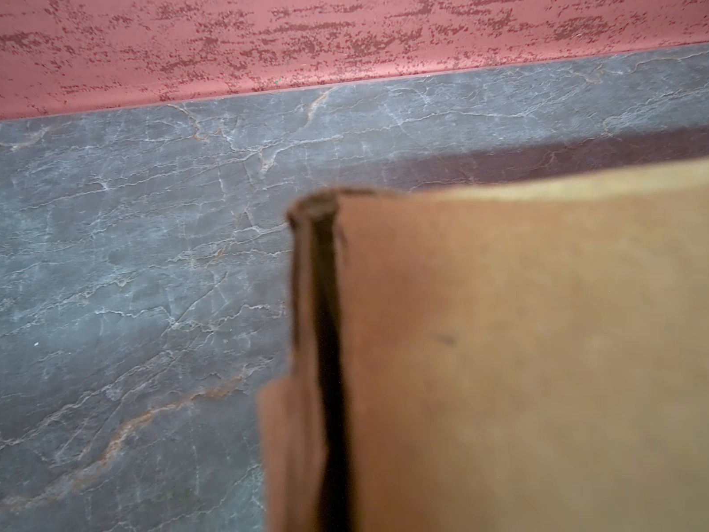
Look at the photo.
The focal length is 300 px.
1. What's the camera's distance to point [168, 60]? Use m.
0.286 m
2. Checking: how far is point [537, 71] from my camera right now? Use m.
0.282 m
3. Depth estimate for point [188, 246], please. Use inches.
8.7 in
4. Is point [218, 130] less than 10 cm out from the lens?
no
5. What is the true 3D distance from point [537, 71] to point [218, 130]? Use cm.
30.1 cm
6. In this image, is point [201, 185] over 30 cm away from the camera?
no
